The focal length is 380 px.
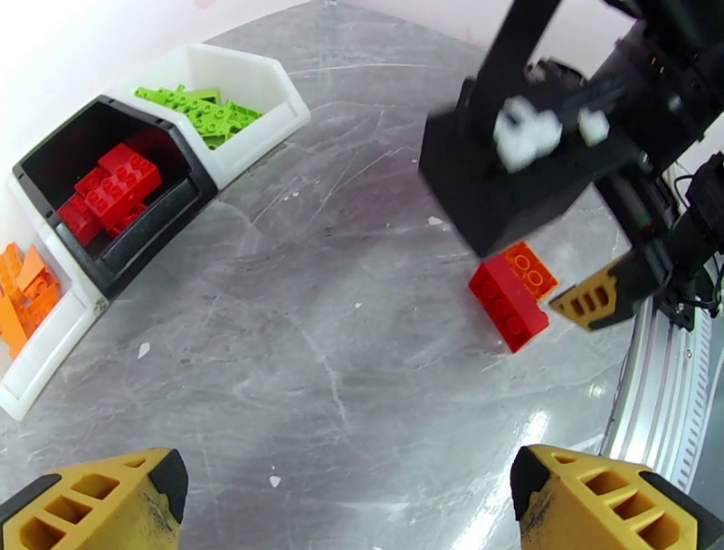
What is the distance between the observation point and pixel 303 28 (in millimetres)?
515

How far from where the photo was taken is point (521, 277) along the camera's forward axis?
26.1 cm

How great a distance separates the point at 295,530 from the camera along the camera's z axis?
0.187 m

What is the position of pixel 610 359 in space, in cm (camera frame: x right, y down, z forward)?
(21.6, 6.1, 25.3)

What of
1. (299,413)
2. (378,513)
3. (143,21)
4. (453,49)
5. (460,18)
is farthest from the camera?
(460,18)

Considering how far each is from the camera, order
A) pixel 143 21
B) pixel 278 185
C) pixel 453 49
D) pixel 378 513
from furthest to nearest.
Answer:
pixel 453 49
pixel 143 21
pixel 278 185
pixel 378 513

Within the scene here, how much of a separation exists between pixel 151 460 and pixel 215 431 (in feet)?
0.489

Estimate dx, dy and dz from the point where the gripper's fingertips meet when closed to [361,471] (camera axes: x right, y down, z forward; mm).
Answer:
(4, 64, 118)

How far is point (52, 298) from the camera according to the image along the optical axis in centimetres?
23.3

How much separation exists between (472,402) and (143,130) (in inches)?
12.83

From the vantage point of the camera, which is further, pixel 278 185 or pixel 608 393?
pixel 278 185

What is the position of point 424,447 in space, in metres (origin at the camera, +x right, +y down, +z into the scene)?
(0.046, 0.100, 0.218)

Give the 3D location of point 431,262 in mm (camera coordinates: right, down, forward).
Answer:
(62, -18, 287)

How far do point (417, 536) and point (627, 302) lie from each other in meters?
0.176

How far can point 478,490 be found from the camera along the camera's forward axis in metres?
0.204

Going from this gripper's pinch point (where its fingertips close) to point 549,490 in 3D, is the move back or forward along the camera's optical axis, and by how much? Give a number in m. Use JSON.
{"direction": "back", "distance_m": 0.021}

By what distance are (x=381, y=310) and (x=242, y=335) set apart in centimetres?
9.7

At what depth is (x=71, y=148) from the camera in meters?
0.269

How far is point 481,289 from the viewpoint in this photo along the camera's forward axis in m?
0.267

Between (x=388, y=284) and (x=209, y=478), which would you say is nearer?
(x=209, y=478)

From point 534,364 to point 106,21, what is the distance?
2.165 feet

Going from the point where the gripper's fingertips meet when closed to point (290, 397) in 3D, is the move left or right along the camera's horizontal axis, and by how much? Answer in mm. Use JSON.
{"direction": "left", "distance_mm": 41}

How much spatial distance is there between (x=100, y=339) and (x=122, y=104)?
0.671 feet

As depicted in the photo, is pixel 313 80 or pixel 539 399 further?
pixel 313 80

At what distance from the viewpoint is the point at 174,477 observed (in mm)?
83

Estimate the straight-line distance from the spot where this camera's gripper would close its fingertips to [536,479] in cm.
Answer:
4.6

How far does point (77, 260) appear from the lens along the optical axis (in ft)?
0.663
